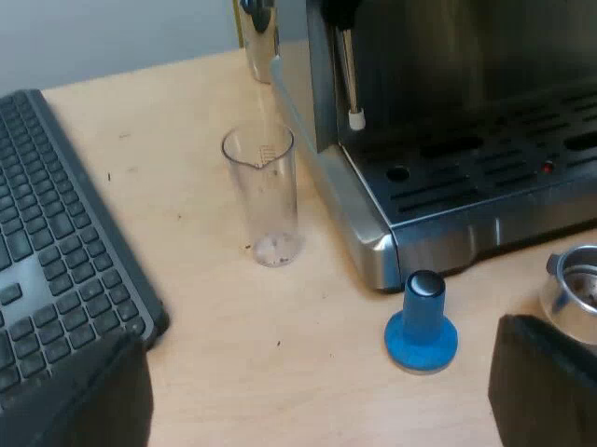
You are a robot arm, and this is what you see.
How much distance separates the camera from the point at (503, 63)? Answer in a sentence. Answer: The depth is 48.4 cm.
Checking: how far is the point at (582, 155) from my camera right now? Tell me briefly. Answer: Depth: 45.3 cm.
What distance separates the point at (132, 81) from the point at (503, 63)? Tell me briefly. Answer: About 43.9 cm, straight-line.
